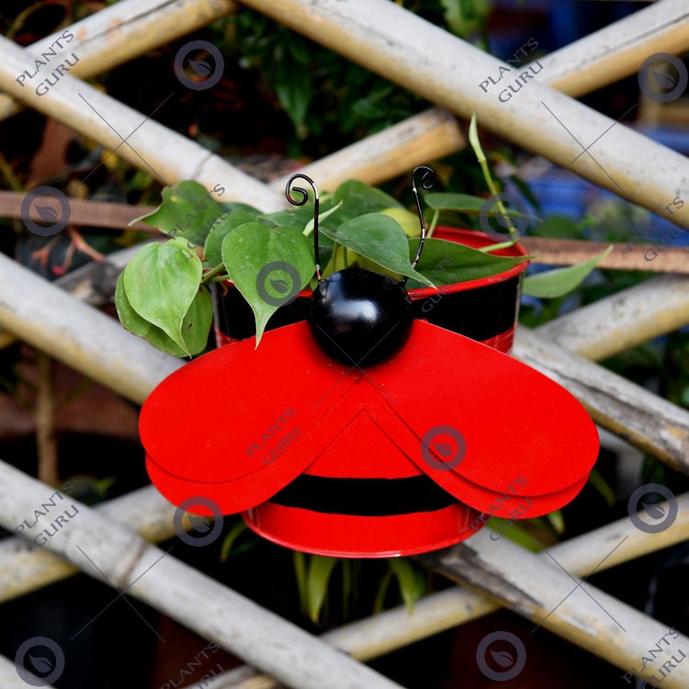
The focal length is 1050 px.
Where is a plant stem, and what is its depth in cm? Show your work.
Position in the image: (489, 180)
Edges: (472, 110), (507, 246)
Size in the image = sqrt((507 - 472)^2 + (246 - 110)^2) = 140 px
True size ≈ 8.5 cm
Distance = focal length * true size / size in the image = 1050 * 8.5 / 140 = 63.8 cm
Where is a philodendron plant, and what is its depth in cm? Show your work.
Position in the image: (288, 257)
Edges: (122, 272), (596, 257)
Size in the image = sqrt((596 - 122)^2 + (272 - 257)^2) = 474 px
True size ≈ 23.8 cm
Distance = focal length * true size / size in the image = 1050 * 23.8 / 474 = 52.7 cm
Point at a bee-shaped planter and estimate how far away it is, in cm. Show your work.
Position in the image: (367, 428)
Edges: (140, 421), (595, 435)
Size in the image = sqrt((595 - 140)^2 + (435 - 421)^2) = 455 px
True size ≈ 23.2 cm
Distance = focal length * true size / size in the image = 1050 * 23.2 / 455 = 53.5 cm
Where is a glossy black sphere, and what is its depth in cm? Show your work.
Position in the image: (360, 316)
Edges: (311, 310), (411, 322)
Size in the image = sqrt((411 - 311)^2 + (322 - 310)^2) = 101 px
True size ≈ 4.8 cm
Distance = focal length * true size / size in the image = 1050 * 4.8 / 101 = 49.9 cm
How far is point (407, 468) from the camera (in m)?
0.54
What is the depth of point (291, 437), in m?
0.53
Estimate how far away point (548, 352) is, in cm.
72.0
